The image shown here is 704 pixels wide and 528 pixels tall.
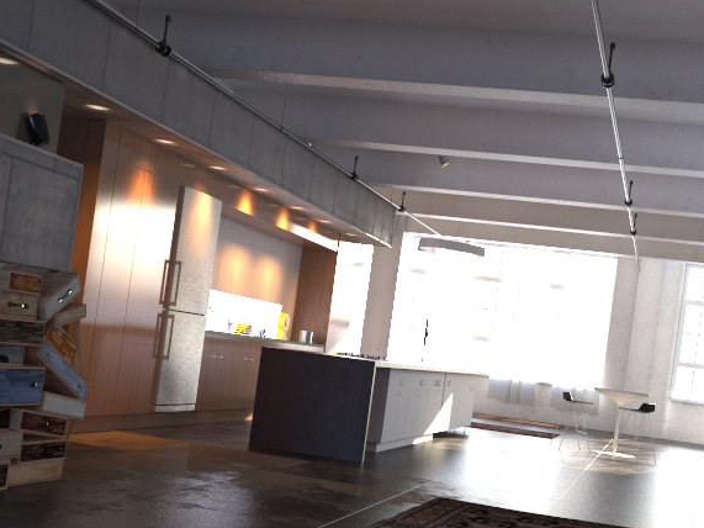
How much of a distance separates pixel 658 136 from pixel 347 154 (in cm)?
534

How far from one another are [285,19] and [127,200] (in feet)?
7.20

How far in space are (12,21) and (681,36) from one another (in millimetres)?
5226

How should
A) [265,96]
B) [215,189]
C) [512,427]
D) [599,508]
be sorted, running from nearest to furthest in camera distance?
[599,508]
[215,189]
[265,96]
[512,427]

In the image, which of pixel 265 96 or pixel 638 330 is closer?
pixel 265 96

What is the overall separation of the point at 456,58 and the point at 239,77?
2.16 meters

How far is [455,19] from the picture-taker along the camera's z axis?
31.2ft

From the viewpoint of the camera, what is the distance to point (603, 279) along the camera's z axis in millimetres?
23177

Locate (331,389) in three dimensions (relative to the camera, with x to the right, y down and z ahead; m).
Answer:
(-0.20, 1.19, 10.32)

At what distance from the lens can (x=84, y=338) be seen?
952cm

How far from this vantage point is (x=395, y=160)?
15.9m

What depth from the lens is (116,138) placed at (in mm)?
9737

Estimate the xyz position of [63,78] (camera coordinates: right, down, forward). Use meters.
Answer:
(-2.07, -1.33, 8.11)

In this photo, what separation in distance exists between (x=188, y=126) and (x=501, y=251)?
1485 cm

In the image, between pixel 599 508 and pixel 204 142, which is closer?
pixel 599 508

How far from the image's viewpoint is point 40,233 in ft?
25.7

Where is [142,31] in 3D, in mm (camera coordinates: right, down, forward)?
(-1668, -1844, 8982)

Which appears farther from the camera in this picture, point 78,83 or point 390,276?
point 390,276

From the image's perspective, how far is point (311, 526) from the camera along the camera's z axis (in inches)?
247

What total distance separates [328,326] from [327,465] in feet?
21.9

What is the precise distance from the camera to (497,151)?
12.5 m

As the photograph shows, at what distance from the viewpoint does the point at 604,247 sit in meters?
20.6

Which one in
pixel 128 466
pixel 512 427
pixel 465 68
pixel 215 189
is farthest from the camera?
pixel 512 427
